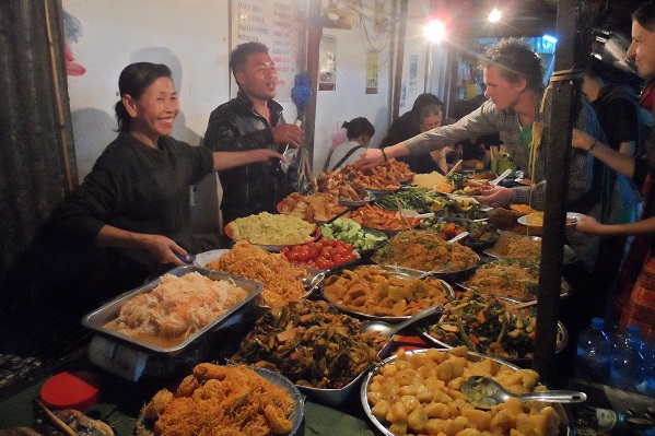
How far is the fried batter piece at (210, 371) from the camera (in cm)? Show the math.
Opposite edges: (192, 371), (227, 371)
Real span ≈ 13.6 cm
Span in the image = 227 − 192 = 35 px
Focal length ≈ 470 px
Distance from the camera = focal length × real span ÷ span in the image = 470 × 13.6 ÷ 35 = 182.6 cm
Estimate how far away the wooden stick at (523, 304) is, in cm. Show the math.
Opposite edges: (512, 307), (537, 302)
Real span ≈ 14.0 cm
Span in the image = √((537 − 512)² + (307 − 302)²) = 25 px
Distance from the camera = focal length × real span ÷ span in the image = 470 × 14.0 ÷ 25 = 263.2 cm
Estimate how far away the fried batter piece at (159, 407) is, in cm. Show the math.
Opposite edges: (170, 391), (145, 419)
Real span ≈ 13.7 cm
Span in the image = √((170 − 145)² + (419 − 391)²) = 38 px
Distance from the camera = focal length × real span ÷ span in the image = 470 × 13.7 ÷ 38 = 169.4 cm
